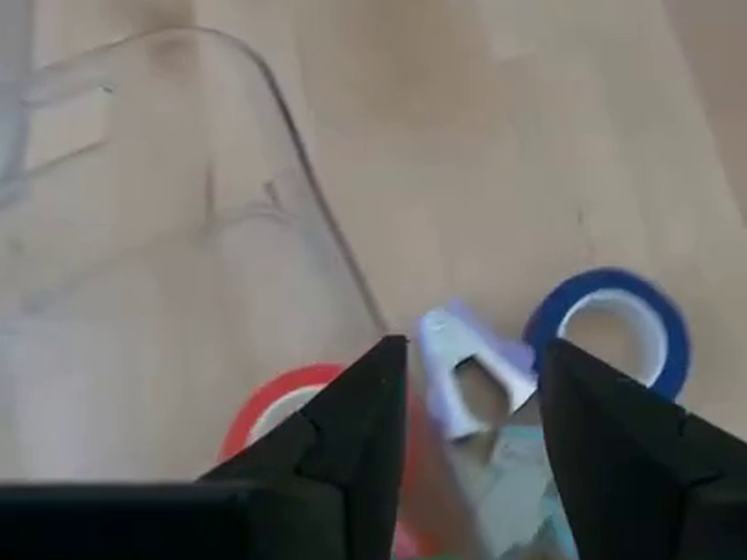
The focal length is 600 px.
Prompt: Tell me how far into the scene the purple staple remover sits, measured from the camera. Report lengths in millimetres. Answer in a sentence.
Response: I'd estimate 242 mm.

